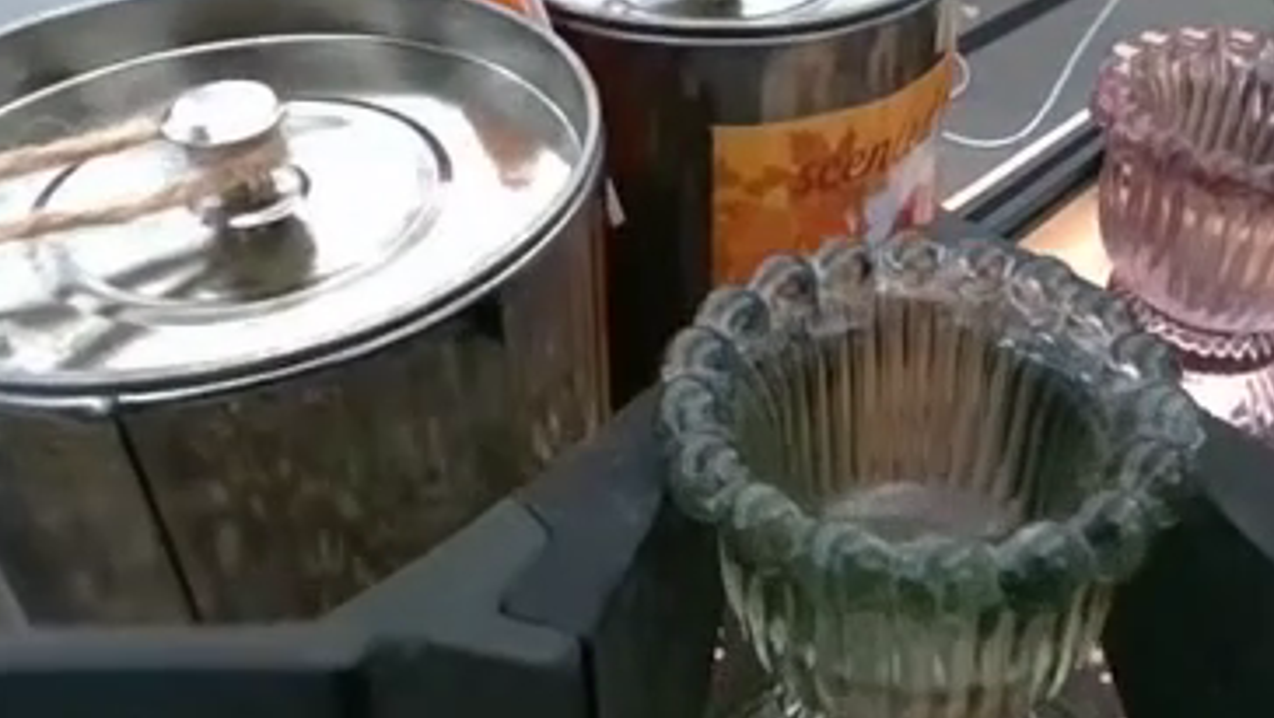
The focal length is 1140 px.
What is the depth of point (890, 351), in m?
0.101
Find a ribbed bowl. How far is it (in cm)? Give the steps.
Position in the image: (736, 593)
Endpoints: (715, 535), (1156, 535)
Apparent size = 1156 - 715 = 441 px
Physical size ~ 3.1 cm
Distance from the camera = focal length * physical size / apparent size = 1140 * 3.1 / 441 = 8.0 cm
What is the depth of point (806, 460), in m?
0.102
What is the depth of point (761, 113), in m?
0.146
